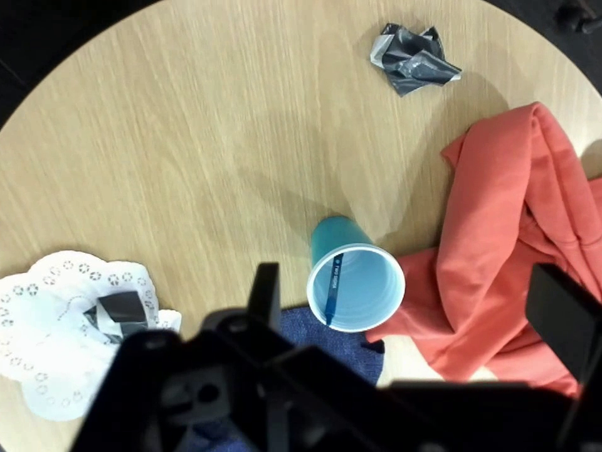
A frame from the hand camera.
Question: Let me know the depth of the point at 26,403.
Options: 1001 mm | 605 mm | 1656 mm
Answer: 605 mm

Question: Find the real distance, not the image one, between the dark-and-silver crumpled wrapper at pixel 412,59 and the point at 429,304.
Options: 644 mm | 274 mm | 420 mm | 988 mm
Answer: 274 mm

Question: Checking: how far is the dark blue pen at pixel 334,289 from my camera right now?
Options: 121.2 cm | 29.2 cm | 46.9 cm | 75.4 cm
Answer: 46.9 cm

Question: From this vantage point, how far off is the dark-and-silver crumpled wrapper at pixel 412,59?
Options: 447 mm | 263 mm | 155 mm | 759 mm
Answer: 447 mm

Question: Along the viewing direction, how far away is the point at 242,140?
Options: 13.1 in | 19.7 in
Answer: 19.7 in

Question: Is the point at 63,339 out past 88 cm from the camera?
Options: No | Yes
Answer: No

